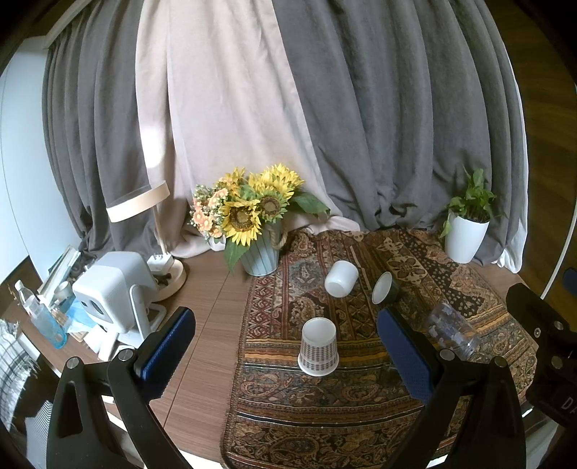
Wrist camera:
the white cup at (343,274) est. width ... 6 centimetres
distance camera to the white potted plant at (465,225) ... 45 centimetres
